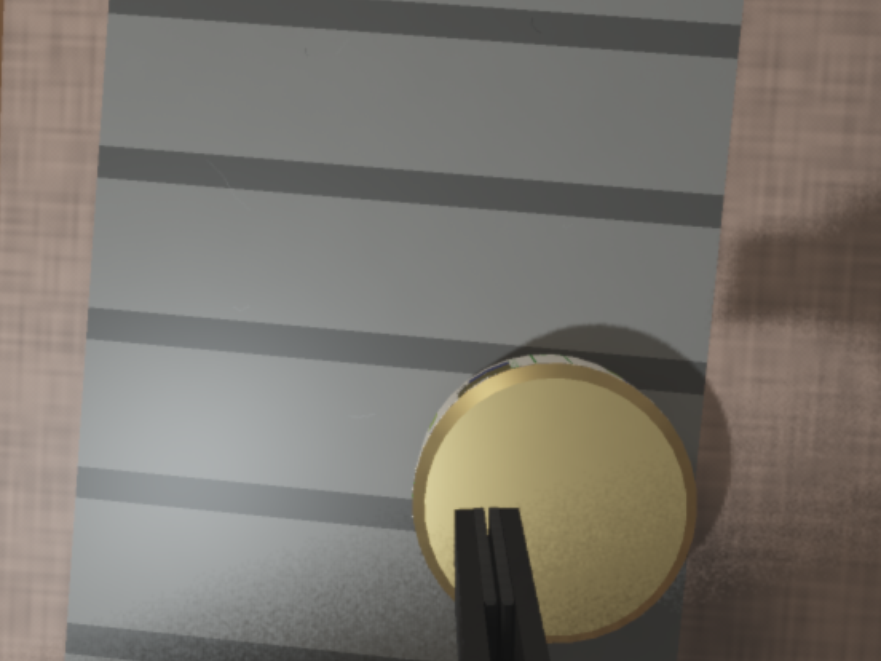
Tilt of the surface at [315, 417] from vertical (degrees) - 90°
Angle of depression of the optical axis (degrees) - 86°
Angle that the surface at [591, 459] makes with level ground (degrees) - 0°
